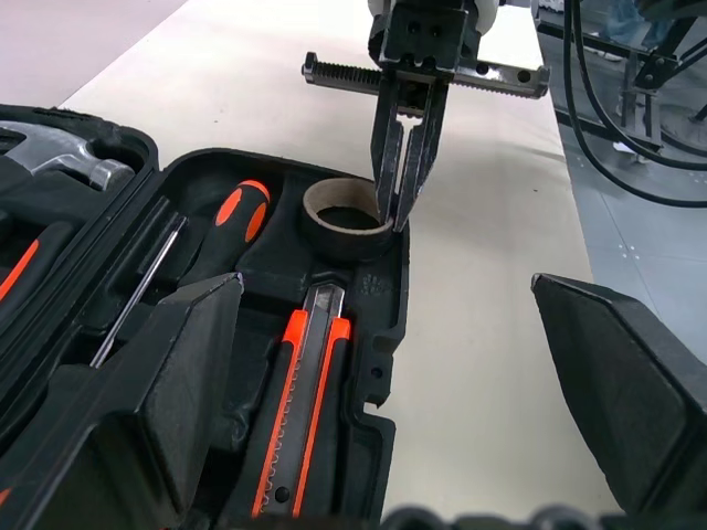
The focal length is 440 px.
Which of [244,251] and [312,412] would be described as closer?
[312,412]

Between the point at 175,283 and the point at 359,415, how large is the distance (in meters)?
0.11

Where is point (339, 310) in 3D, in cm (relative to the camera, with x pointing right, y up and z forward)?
(-0.6, -2.1, 20.6)

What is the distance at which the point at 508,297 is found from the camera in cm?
24.4

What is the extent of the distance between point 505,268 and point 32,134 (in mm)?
285

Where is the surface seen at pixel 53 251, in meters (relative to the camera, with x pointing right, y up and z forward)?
(-0.136, 0.007, 0.197)

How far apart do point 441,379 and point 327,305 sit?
6.5 centimetres

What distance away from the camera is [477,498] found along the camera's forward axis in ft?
0.57

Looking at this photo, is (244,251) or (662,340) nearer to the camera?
(662,340)

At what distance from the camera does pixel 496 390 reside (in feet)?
0.68

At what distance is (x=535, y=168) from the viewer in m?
0.33

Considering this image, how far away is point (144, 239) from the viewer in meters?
0.21

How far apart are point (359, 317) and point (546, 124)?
11.25 inches

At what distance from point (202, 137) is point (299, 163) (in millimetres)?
98

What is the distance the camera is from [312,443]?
0.534 feet

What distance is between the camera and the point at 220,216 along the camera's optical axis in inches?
8.91

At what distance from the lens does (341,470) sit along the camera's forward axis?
15.9 cm

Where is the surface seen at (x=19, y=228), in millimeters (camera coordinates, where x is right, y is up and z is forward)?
(-162, 19, 210)

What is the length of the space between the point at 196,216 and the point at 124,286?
2.18 inches

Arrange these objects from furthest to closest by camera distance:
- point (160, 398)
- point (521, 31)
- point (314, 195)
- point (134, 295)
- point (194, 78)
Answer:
point (521, 31)
point (194, 78)
point (314, 195)
point (134, 295)
point (160, 398)

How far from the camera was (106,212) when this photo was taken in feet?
0.71

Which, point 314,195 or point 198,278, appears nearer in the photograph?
point 198,278

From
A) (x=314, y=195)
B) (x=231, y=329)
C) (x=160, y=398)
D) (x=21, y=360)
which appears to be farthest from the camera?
(x=314, y=195)
